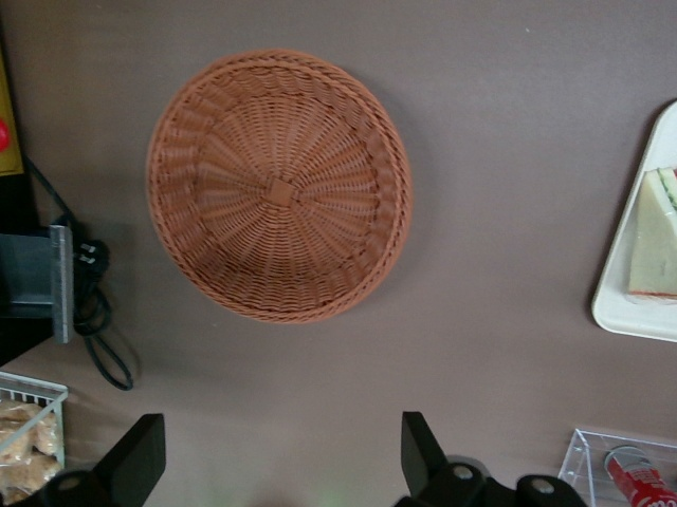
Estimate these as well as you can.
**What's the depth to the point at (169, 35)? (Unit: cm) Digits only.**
45.6

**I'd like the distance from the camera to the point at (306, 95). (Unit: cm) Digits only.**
44.0

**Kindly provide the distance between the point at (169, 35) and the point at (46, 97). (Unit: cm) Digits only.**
17.9

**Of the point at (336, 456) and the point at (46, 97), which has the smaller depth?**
point at (46, 97)

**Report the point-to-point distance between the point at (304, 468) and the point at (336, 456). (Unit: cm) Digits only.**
5.7

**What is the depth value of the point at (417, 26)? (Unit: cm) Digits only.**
42.4

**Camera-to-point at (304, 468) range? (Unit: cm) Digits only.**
61.1

